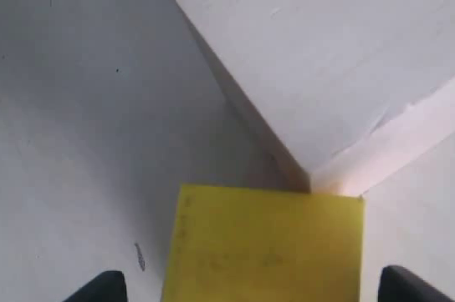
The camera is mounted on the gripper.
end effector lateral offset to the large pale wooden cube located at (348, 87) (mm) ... right 26
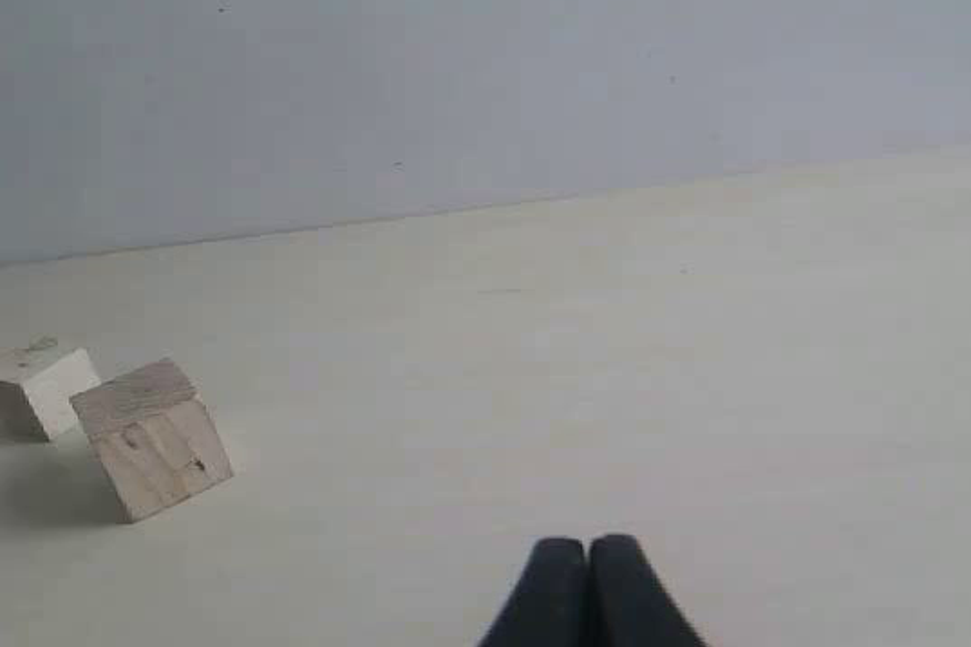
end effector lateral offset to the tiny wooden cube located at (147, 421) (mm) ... left 190
